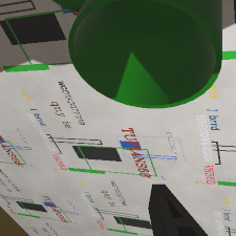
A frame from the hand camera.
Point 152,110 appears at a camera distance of 35.5 cm.
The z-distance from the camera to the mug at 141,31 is 25.3 cm.
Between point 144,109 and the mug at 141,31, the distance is 11.8 cm.
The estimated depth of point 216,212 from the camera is 49.7 cm.
